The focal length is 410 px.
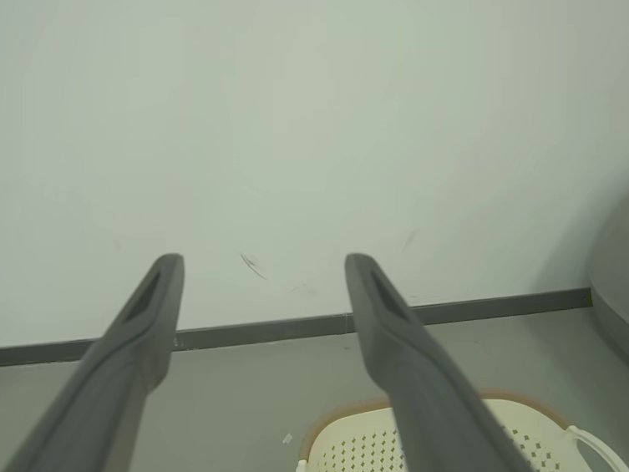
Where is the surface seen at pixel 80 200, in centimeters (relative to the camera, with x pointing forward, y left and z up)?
(53.8, 32.4, 4.9)

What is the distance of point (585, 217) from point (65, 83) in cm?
76.2

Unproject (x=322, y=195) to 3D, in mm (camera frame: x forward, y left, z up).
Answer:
(584, -11, 57)

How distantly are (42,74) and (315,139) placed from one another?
0.345 meters

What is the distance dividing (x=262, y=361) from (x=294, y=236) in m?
0.222

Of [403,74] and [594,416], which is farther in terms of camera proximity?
[594,416]

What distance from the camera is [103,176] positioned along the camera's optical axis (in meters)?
0.525

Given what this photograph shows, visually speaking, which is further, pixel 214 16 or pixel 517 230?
pixel 517 230

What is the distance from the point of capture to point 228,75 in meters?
0.474

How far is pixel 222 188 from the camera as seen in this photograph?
55.6 cm

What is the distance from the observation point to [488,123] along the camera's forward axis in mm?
552

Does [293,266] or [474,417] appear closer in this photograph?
[474,417]

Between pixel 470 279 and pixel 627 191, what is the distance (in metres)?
0.263

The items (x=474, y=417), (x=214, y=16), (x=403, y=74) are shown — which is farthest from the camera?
(x=403, y=74)

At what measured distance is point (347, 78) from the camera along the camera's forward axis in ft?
1.627

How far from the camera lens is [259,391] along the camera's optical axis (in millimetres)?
635

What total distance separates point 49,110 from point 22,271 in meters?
0.272

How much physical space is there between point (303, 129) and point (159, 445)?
473mm

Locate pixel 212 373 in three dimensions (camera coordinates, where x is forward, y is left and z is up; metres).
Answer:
(0.661, 0.163, -0.223)

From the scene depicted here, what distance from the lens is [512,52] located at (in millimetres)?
503

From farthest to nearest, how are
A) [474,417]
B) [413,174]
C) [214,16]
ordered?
[413,174]
[214,16]
[474,417]

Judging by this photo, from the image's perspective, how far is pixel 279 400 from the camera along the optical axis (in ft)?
2.036

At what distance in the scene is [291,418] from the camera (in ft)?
1.960
